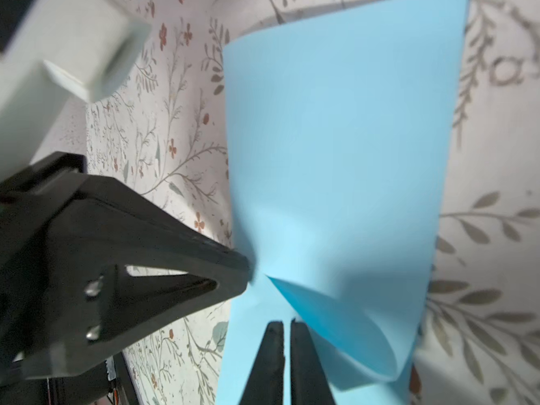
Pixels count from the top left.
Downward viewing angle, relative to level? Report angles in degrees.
around 39°
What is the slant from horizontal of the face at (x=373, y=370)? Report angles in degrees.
around 8°
